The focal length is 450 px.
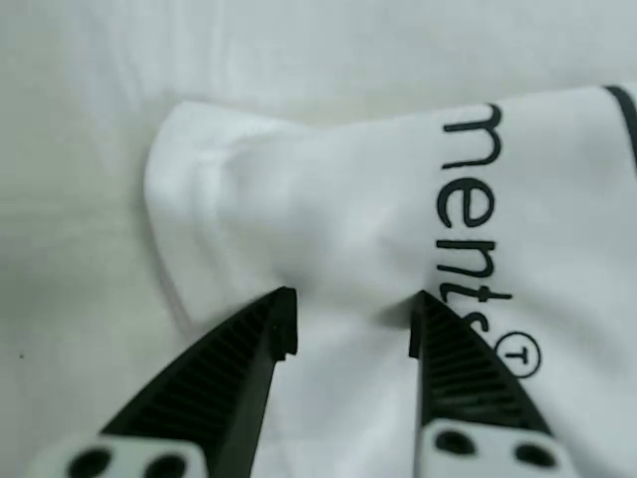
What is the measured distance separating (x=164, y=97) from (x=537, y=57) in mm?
95

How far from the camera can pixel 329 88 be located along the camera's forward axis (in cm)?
11.5

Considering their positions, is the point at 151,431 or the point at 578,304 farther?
the point at 578,304

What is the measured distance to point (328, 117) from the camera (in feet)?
0.38

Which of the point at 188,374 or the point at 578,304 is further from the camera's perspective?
the point at 578,304

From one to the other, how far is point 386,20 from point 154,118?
0.210 feet

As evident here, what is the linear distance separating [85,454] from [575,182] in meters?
0.12

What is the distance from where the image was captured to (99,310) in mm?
132

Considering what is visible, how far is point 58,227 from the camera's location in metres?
0.13

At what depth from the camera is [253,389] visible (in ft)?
0.32

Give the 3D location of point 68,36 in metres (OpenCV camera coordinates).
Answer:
(-0.064, -0.052, 0.114)

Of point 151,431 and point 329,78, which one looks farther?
point 329,78

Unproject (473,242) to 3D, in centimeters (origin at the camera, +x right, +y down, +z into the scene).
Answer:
(4.1, 0.1, 12.0)

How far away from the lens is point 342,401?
13.7 cm

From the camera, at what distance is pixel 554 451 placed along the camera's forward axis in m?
0.07

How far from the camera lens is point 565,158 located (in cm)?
11.4

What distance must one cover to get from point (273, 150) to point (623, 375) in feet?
0.37

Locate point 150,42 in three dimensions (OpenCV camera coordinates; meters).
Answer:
(-0.042, -0.050, 0.114)

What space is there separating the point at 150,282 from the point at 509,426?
0.322 feet

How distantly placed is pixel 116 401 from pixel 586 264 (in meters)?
0.14

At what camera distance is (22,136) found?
121 millimetres
